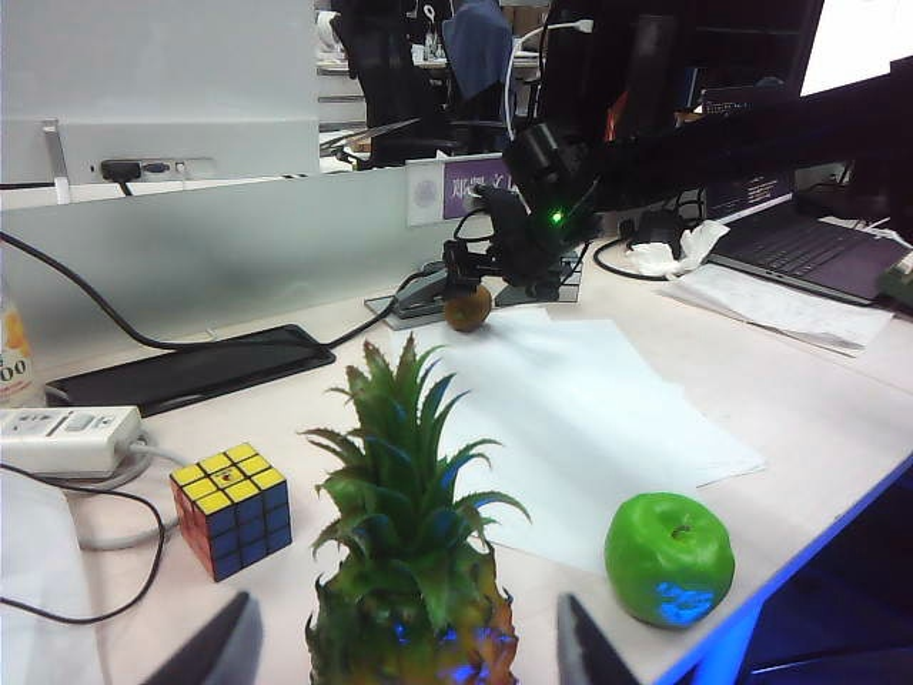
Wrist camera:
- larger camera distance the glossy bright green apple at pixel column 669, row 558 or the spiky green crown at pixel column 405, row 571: glossy bright green apple
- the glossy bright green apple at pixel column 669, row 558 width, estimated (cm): 8
